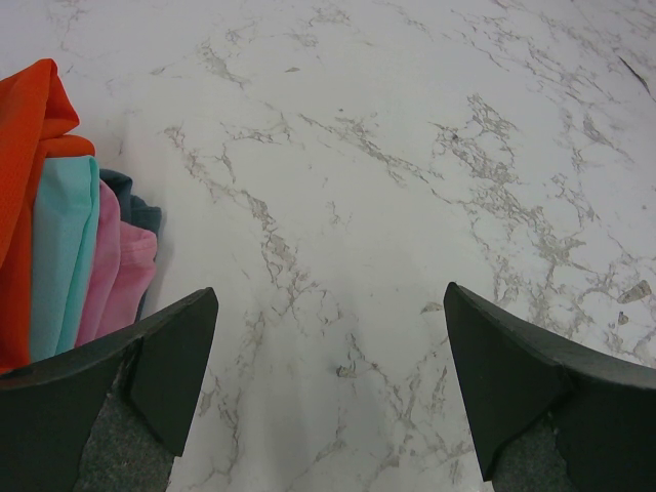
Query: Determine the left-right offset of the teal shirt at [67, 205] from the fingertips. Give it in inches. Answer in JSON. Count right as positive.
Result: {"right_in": -4.6}
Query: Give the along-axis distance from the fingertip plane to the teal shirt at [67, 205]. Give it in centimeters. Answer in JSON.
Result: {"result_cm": 4.7}
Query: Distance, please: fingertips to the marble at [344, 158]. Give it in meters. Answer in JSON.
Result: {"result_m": 0.160}
